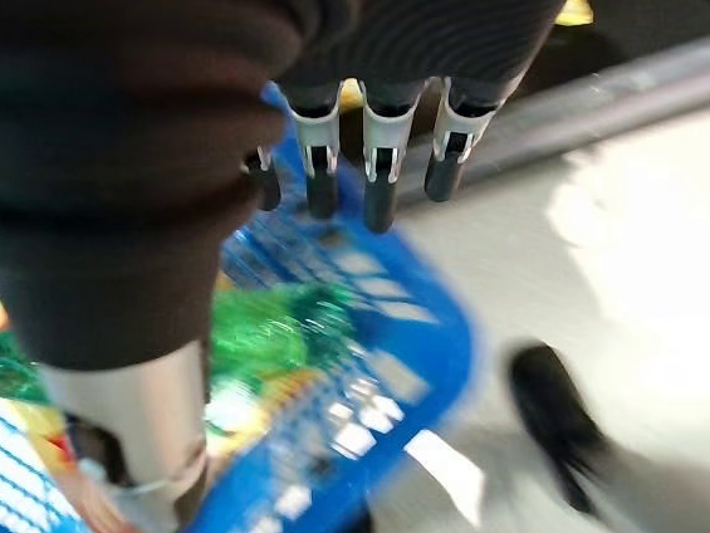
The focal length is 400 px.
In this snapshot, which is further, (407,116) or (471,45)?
(407,116)

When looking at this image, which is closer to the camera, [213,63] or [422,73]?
[213,63]

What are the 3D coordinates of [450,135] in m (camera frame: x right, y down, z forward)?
(0.035, -0.048, 0.155)

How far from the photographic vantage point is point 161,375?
0.07 m

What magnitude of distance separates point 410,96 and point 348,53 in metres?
0.06

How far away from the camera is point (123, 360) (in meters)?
0.07

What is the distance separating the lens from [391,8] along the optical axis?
0.07 m

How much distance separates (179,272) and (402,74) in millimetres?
60

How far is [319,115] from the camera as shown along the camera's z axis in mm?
142

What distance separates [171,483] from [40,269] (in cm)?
5.3

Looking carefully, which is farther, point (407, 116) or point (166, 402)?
point (407, 116)

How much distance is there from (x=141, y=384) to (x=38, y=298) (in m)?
0.02

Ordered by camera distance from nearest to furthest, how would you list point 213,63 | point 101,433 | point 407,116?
point 213,63, point 101,433, point 407,116

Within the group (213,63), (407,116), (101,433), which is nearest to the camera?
(213,63)

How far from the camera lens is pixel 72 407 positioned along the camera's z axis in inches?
2.67

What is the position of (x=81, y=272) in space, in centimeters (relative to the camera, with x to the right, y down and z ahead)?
(-3.9, 0.1, 5.4)

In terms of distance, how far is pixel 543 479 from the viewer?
512mm

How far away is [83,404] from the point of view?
6.7cm

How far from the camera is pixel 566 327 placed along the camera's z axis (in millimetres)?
549

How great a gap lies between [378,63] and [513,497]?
578 mm

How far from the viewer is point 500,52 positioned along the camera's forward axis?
0.08 m

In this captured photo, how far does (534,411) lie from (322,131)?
51.7cm

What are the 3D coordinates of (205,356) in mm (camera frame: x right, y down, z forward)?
(-31, 19, 80)
